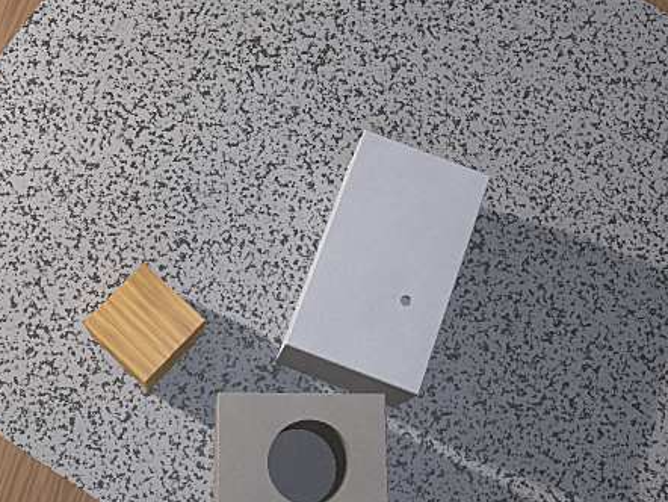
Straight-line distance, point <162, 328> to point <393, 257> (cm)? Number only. 11
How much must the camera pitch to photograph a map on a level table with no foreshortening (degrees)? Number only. 16
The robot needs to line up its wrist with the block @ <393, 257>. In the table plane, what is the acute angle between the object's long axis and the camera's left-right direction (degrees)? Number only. 71
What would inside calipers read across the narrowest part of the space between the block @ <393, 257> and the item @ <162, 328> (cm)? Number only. 4
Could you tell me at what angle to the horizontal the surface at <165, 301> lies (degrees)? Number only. 0
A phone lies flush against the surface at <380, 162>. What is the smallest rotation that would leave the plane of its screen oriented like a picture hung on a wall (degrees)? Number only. 90
